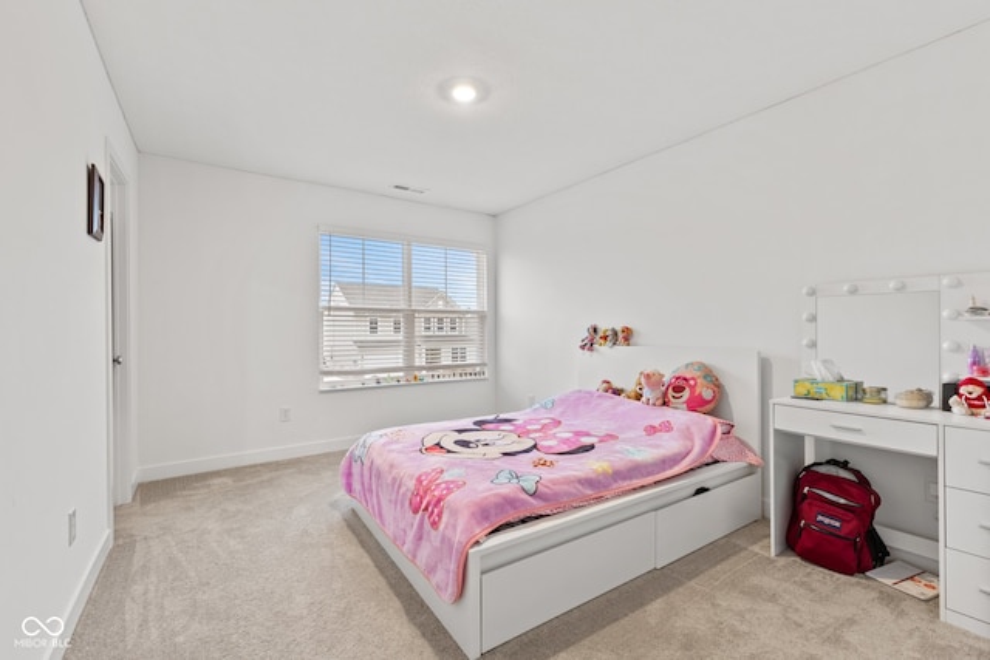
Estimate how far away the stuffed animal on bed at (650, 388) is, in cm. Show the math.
Opposite edges: (652, 370), (652, 406)
Actual size ≈ 25.5 cm
Size in pixels = 406 - 370 = 36 px
Focal length ≈ 460 px
Distance from the camera = focal length × actual size / size in pixels = 460 × 25.5 / 36 = 325.8 cm
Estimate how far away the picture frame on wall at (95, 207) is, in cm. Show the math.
Opposite edges: (95, 165), (95, 240)
Actual size ≈ 35.0 cm
Size in pixels = 240 - 165 = 75 px
Distance from the camera = focal length × actual size / size in pixels = 460 × 35.0 / 75 = 214.7 cm
